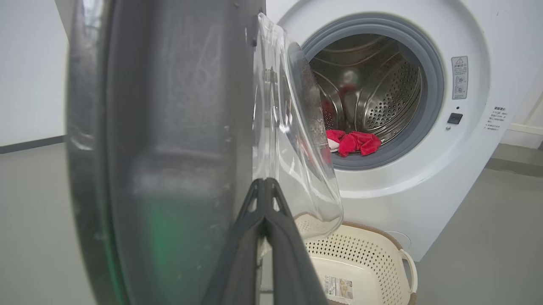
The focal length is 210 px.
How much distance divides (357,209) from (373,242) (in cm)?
11.4

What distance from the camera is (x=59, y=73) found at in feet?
3.798

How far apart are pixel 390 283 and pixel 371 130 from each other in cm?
52.3

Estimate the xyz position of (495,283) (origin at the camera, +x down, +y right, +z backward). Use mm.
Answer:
(365, 683, -587)

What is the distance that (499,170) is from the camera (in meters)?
1.128

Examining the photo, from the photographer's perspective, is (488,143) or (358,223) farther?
(358,223)

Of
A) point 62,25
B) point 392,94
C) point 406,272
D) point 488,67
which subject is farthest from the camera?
point 62,25

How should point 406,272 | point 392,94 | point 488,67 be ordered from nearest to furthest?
point 488,67
point 406,272
point 392,94

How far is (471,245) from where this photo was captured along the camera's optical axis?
0.702 metres

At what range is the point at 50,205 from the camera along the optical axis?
80.6cm

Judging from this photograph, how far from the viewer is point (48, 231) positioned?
0.698 m

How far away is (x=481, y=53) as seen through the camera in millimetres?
344

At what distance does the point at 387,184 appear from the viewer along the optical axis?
1.741 ft

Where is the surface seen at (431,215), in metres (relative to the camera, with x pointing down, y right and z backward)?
(0.133, 0.411, -0.523)

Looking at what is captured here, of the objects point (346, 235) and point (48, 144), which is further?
point (48, 144)

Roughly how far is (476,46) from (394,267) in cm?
51.6

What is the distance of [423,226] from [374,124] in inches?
16.03

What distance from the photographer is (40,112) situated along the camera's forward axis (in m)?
1.225

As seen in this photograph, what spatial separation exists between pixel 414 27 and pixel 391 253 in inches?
20.74

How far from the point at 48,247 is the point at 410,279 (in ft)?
3.586

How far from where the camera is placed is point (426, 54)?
37.2 cm

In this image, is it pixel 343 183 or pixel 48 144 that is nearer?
pixel 343 183

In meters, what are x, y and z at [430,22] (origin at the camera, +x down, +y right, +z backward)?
(-0.252, 0.280, -0.349)
